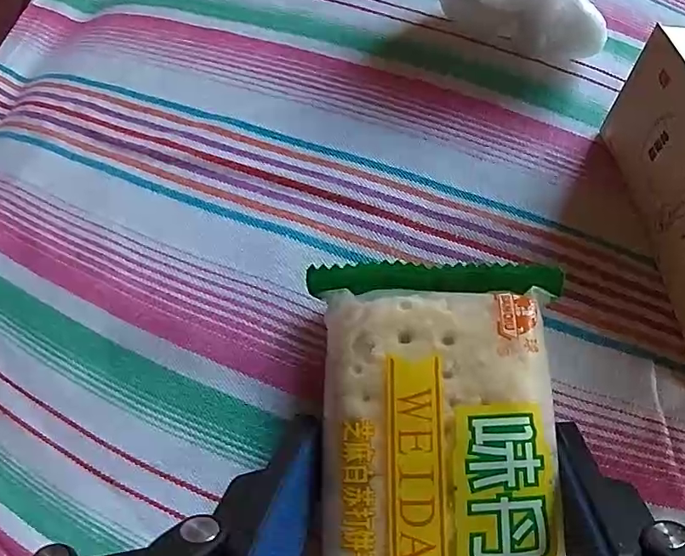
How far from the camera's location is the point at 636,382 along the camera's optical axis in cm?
12.1

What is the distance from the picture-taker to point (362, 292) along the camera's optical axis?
0.116m

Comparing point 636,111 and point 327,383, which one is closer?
point 327,383

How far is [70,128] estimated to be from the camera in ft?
0.546

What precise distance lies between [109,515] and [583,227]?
154mm

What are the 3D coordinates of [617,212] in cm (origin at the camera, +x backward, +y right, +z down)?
(-14.4, 8.3, -2.1)

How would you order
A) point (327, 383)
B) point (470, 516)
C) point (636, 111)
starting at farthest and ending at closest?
point (636, 111), point (327, 383), point (470, 516)

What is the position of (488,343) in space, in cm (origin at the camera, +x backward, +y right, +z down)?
(-10.5, 3.0, 1.4)

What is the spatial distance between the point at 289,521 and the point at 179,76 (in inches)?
5.99

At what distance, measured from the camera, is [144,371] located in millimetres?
129

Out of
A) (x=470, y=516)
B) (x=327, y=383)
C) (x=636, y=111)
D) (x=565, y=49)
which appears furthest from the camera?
(x=565, y=49)

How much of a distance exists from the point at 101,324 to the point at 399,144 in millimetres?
102

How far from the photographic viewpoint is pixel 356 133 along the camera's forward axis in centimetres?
15.8

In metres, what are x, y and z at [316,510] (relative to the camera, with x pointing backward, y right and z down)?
(-0.108, -0.007, 0.051)

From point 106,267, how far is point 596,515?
0.137m

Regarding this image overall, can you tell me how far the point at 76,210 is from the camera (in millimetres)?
151

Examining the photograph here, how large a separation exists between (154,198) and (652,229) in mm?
150

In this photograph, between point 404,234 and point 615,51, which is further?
point 615,51

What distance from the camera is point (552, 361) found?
0.126 meters

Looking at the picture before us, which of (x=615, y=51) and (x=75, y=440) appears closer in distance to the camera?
(x=75, y=440)

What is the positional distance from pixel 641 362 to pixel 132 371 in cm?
13.6

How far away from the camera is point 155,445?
0.121 m

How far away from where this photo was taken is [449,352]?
0.346 ft
